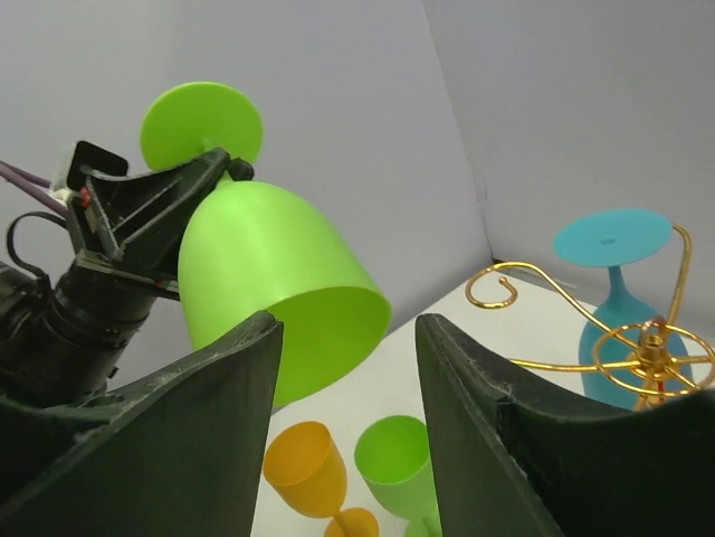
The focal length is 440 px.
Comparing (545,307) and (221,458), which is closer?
(221,458)

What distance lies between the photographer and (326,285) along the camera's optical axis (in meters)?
0.17

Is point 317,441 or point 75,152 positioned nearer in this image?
point 75,152

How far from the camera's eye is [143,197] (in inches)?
10.61

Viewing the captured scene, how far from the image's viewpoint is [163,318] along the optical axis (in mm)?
698

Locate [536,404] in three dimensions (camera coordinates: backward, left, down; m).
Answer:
(-0.073, -0.030, 0.023)

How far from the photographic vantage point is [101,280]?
0.867ft

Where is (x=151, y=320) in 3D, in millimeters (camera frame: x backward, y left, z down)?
(-689, 321, 87)

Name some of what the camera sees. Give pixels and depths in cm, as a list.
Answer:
- bowl (268, 280): 16.8 cm

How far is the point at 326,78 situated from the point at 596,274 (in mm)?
570

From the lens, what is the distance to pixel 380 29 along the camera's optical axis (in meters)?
0.73

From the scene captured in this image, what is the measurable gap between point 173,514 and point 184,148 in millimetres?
235

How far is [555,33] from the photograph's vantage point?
588mm

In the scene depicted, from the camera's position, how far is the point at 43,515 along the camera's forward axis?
4.0cm

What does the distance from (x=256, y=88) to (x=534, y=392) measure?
0.68 metres

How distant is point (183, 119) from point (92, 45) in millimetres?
434

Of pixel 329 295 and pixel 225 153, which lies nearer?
pixel 329 295

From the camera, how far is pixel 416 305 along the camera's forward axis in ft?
3.08
